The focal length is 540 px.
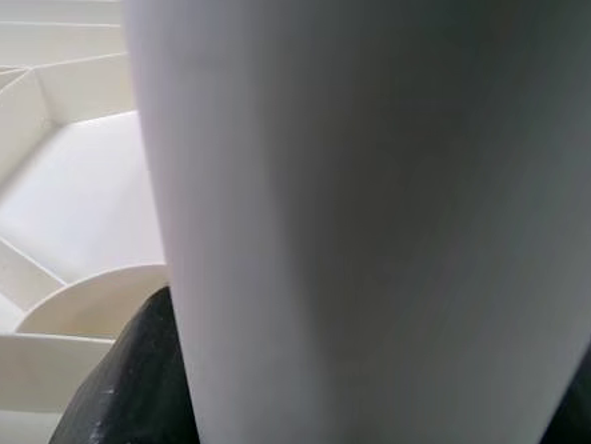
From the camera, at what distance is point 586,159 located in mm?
45

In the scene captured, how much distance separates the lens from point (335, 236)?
47 mm

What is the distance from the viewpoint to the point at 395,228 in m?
0.046

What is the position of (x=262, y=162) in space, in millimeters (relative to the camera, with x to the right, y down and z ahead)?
(-3, -5, 46)

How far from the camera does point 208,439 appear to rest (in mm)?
59

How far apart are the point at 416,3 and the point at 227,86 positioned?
0.052 ft

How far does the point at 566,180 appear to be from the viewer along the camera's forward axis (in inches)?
1.80

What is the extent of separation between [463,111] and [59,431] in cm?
5.3

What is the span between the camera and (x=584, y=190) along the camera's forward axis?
0.047 m

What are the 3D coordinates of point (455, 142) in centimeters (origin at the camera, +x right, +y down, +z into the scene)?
(1.3, -0.6, 4.3)

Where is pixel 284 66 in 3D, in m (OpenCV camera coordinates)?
(-0.001, -0.012, 0.042)

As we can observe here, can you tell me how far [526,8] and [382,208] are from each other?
1.8 centimetres

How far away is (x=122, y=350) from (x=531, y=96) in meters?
0.051

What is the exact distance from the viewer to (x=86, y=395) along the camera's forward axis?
6.1 centimetres

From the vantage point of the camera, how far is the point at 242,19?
41 millimetres

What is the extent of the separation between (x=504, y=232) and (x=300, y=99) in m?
0.021

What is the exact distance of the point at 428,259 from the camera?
0.157ft

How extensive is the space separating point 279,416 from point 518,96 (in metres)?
0.036
